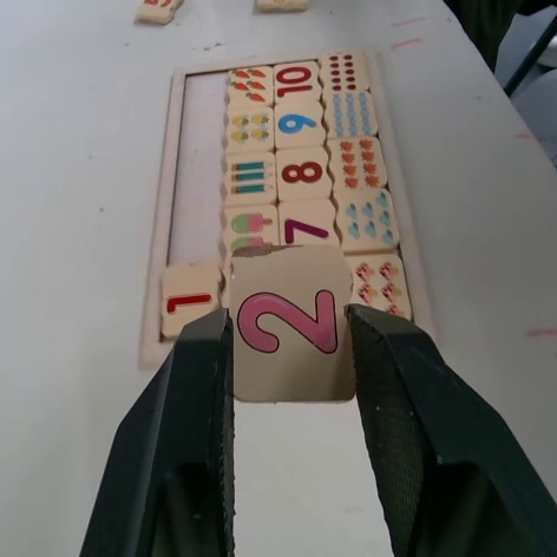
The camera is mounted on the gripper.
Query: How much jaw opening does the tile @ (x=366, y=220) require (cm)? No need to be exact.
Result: 3 centimetres
